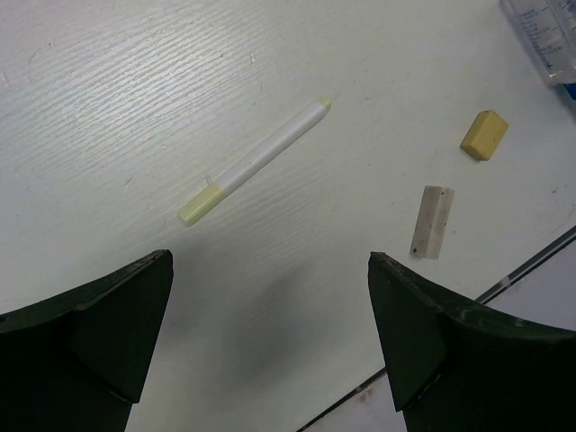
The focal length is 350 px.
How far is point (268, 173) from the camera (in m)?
0.239
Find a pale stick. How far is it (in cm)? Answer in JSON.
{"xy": [256, 161], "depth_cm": 23.3}
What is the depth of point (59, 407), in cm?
7.7
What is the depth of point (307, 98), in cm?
23.8
